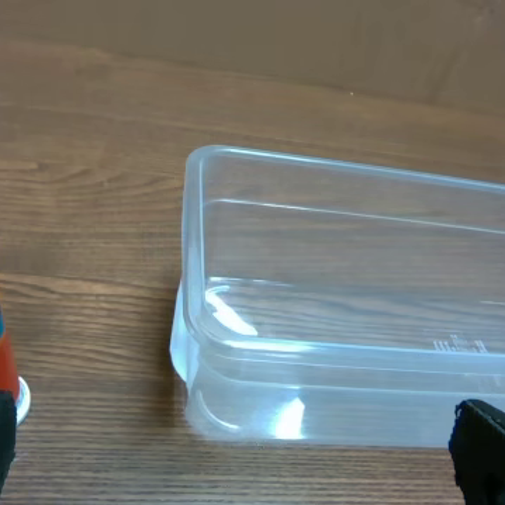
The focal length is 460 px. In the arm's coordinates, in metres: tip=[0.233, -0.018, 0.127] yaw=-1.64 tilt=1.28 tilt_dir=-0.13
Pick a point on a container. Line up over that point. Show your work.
Container: pixel (386, 283)
Going straight down, the gripper lands: below the picture
Error right in the picture: about 0.137 m
Error up in the picture: about 0.176 m
Picture right, in the arm's axes = (cos(yaw), sin(yaw)) = (cos(-1.64), sin(-1.64)) = (-0.069, -0.998)
Picture up, in the arm's axes = (-sin(yaw), cos(yaw)) = (0.998, -0.069)
Move = error right * picture right + error up * picture up = 0.137 * (-0.069, -0.998) + 0.176 * (0.998, -0.069) = (0.166, -0.149) m
Target = tip + move = (0.233, -0.018) + (0.166, -0.149) = (0.399, -0.167) m
Length of the move = sqrt(0.166^2 + (-0.149)^2) = 0.223 m
Lined up before moving (within 0.02 m)? 0.223 >= 0.02, so no
